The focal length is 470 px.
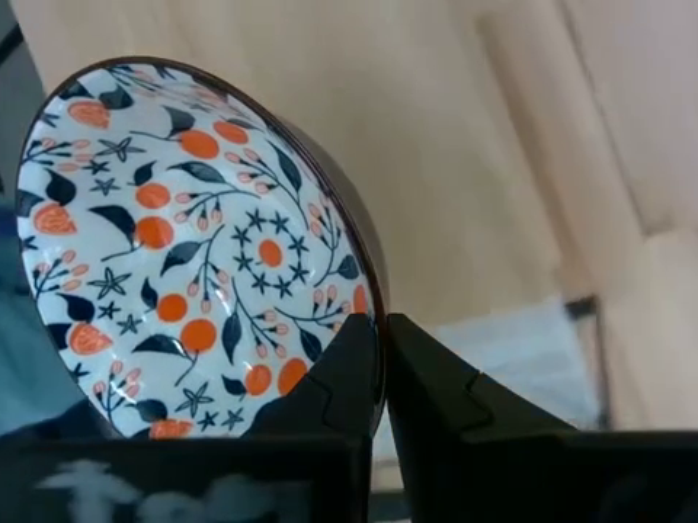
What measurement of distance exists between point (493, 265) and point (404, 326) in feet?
0.251

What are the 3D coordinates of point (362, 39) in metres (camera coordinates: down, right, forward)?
(-0.077, 0.005, 0.164)

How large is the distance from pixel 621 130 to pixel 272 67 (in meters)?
0.197

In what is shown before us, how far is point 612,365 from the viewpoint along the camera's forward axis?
0.930 ft

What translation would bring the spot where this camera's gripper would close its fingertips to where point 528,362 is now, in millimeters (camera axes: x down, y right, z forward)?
(17, 53, 56)

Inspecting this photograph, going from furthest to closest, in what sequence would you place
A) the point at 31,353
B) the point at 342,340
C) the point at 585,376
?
the point at 31,353 → the point at 585,376 → the point at 342,340

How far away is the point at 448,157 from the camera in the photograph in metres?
0.161

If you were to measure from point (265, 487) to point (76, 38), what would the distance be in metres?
0.261

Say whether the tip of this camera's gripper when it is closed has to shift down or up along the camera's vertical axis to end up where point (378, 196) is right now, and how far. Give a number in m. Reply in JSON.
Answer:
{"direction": "up", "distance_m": 0.042}

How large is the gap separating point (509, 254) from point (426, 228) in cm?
3.0

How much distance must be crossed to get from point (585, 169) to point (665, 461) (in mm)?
272

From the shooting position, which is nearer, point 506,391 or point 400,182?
point 506,391

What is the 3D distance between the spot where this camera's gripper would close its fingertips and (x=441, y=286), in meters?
0.068

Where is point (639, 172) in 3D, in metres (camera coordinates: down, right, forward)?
(-0.049, 0.160, 0.262)

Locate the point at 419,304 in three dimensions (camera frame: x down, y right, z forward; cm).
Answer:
(1.6, 2.6, 17.7)

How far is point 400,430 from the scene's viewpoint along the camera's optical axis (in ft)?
0.291

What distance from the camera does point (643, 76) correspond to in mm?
252

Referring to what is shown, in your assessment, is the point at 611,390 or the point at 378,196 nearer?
the point at 378,196

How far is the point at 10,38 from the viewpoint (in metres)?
1.622

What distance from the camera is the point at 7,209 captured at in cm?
67.2

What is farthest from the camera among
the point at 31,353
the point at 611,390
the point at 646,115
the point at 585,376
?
the point at 31,353

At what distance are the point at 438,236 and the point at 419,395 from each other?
10.1 centimetres

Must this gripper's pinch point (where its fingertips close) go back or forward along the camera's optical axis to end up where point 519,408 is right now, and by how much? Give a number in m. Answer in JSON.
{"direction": "back", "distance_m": 0.045}

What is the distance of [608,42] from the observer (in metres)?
0.255

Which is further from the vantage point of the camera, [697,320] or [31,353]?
[31,353]

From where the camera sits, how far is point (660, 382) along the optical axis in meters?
0.273

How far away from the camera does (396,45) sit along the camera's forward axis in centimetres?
16.0
